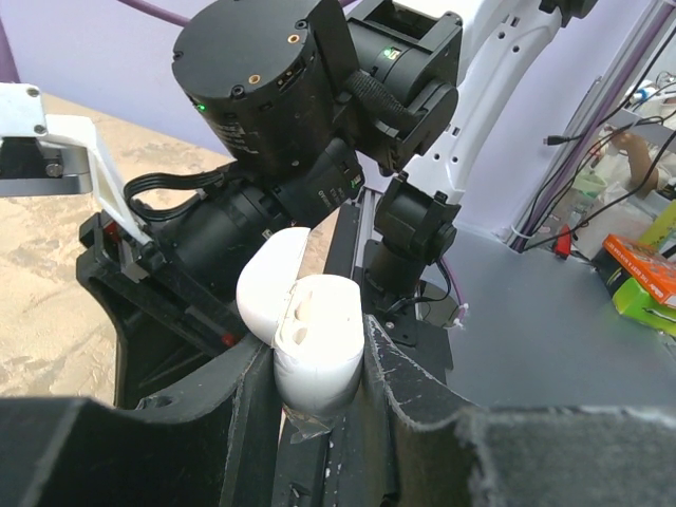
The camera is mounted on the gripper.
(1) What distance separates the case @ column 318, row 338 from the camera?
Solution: 10.5 cm
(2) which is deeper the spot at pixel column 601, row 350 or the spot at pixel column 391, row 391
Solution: the spot at pixel column 601, row 350
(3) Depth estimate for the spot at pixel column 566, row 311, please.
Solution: 63.3 cm
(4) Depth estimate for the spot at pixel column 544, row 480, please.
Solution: 3.0 cm
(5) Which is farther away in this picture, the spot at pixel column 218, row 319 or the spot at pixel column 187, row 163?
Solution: the spot at pixel column 187, row 163
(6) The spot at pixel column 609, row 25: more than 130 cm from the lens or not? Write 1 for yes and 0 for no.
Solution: 0
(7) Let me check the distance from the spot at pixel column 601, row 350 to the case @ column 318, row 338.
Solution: 60.6 cm
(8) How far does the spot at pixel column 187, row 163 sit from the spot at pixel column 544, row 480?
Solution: 68.6 cm
